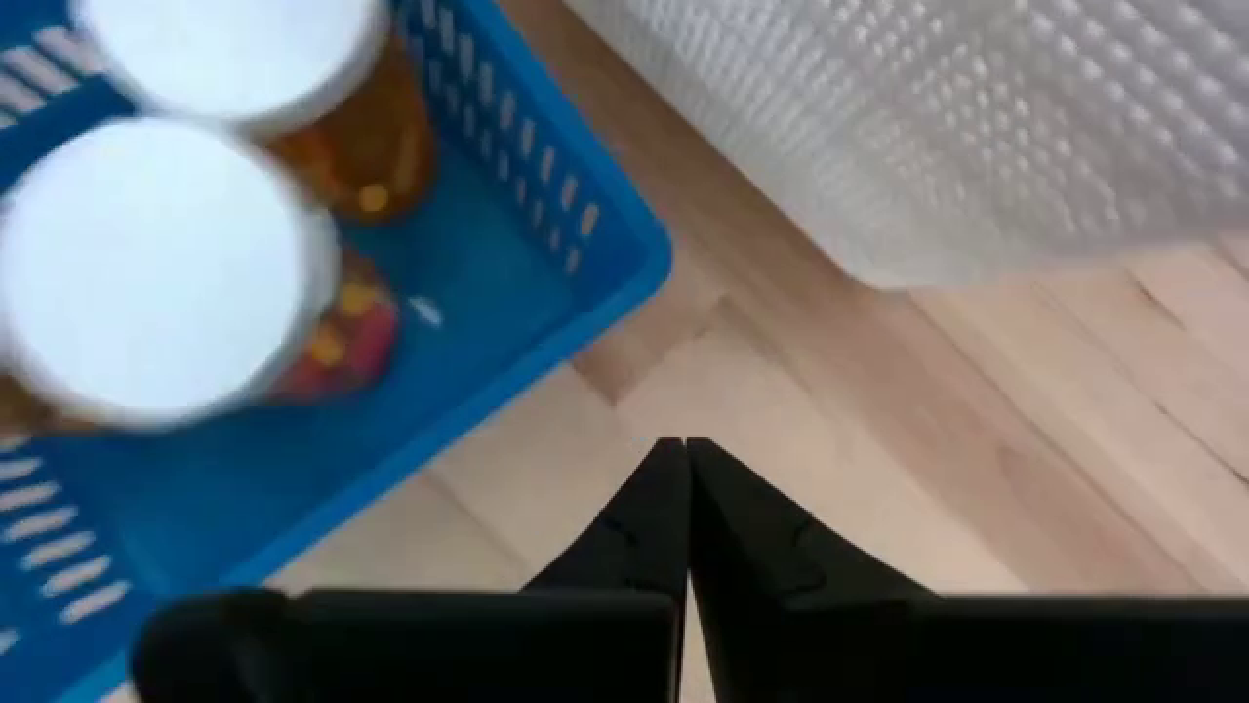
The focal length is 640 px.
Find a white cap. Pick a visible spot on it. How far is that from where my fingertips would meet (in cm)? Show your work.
Where the fingertips would meet: pixel (688, 464), depth ≈ 10.9 cm
White cap: pixel (254, 65), depth ≈ 10.1 cm
Ahead = object depth - fingertip depth = 10.1 - 10.9 = -0.8 cm
Right of the fingertips ≈ -7.0 cm
Down from the fingertips ≈ -6.5 cm
Total distance = √(ahead² + right² + down²) = √((-0.8)² + (-7.0)² + (-6.5)²) = 9.6 cm
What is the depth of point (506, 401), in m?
0.114
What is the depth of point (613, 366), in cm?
16.8
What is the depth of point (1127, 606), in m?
0.034
